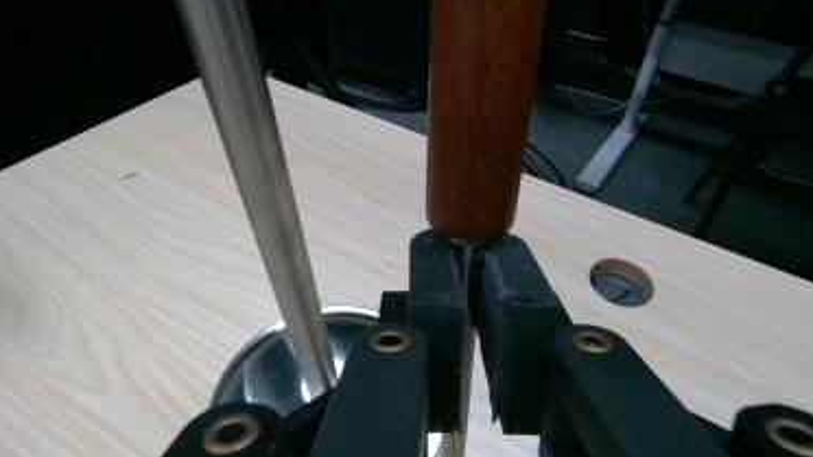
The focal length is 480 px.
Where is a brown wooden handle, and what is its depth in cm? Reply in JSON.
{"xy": [486, 7], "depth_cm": 7.3}
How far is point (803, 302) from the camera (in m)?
0.368
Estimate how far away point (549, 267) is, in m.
0.388
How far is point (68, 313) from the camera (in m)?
0.346
